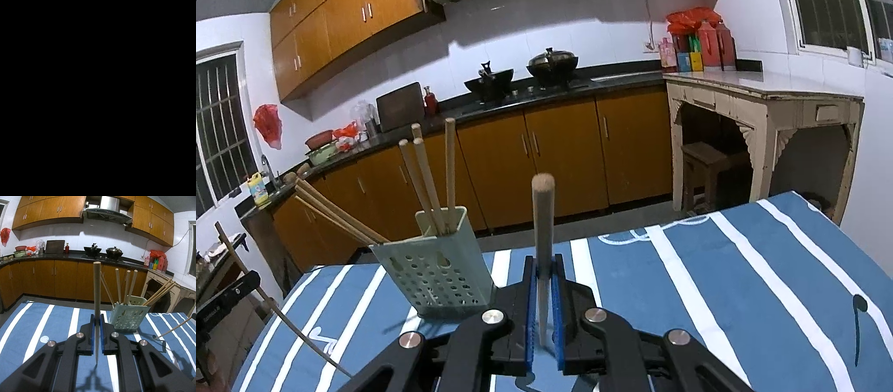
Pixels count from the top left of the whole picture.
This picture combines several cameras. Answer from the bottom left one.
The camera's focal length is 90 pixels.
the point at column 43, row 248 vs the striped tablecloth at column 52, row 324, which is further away The point at column 43, row 248
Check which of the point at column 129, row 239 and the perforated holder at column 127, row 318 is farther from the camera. The point at column 129, row 239
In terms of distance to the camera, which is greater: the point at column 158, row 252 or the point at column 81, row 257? The point at column 158, row 252
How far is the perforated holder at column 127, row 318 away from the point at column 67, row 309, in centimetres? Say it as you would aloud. Twenty-eight centimetres
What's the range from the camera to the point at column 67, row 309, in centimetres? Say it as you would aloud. Forty-three centimetres
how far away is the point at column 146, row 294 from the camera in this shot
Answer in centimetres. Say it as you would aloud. One hundred forty-one centimetres
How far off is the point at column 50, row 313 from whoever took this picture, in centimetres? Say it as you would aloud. Thirty-eight centimetres
